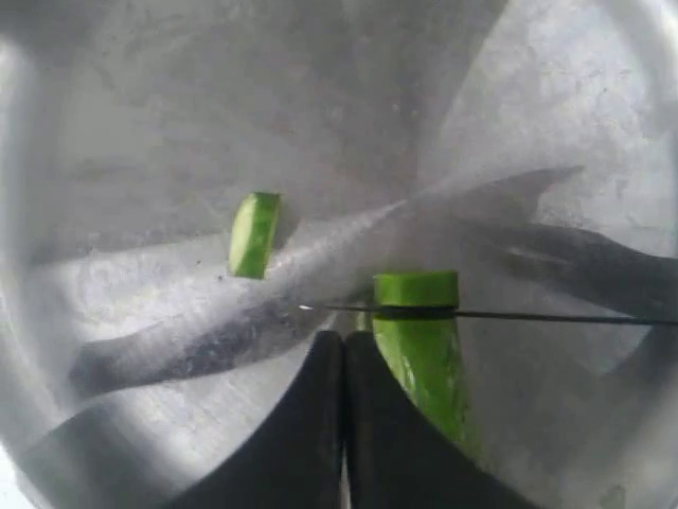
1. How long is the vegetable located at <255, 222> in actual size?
1.0 inches
